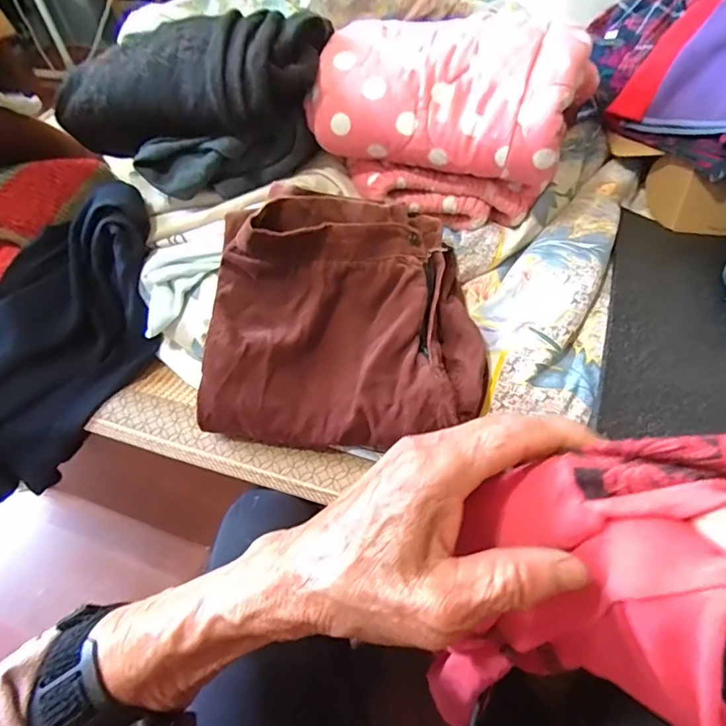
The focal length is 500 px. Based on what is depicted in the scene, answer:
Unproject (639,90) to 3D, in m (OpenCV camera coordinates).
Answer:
(0.321, -0.317, 0.579)

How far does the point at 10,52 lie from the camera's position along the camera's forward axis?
1578 mm

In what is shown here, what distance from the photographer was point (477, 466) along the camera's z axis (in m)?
0.18

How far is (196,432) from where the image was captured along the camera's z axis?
1.579 ft

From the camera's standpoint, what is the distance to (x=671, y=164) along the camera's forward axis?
56.6cm

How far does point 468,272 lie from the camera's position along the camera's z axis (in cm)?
52.3

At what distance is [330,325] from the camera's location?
1.553ft

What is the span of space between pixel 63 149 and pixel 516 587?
30.51 inches

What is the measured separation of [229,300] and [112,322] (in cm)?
16.8

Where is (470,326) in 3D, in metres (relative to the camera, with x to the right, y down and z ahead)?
(0.099, -0.033, 0.458)

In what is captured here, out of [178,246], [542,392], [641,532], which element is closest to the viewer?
[641,532]

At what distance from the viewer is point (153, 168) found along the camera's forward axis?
506 mm

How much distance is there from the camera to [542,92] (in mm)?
454

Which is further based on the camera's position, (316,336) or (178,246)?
(178,246)

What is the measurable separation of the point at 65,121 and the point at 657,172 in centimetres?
66.1

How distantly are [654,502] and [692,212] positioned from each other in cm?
52.1

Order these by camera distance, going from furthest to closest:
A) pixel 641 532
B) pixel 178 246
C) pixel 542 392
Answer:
pixel 178 246 → pixel 542 392 → pixel 641 532

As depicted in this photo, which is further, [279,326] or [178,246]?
[178,246]

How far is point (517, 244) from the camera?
53.5 cm

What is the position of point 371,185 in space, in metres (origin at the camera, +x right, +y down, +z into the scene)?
(0.009, -0.185, 0.521)

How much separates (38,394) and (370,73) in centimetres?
45.8

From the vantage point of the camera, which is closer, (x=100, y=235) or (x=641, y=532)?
(x=641, y=532)

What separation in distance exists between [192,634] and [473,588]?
0.12 meters
